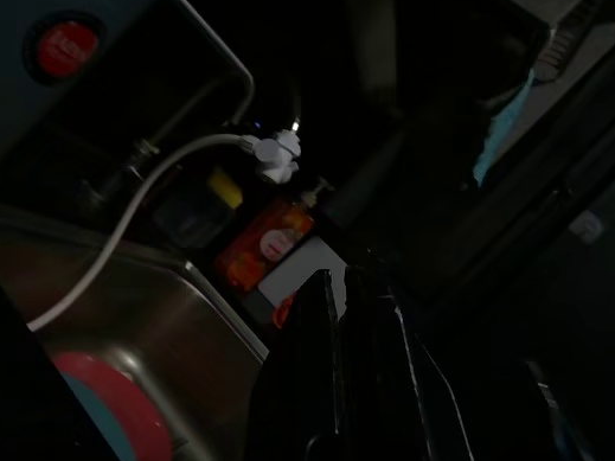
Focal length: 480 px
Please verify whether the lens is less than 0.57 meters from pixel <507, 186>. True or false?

false

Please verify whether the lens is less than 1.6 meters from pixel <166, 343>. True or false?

true

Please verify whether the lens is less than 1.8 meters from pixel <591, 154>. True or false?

true

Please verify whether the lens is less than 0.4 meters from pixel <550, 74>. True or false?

false

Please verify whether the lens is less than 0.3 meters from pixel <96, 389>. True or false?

false

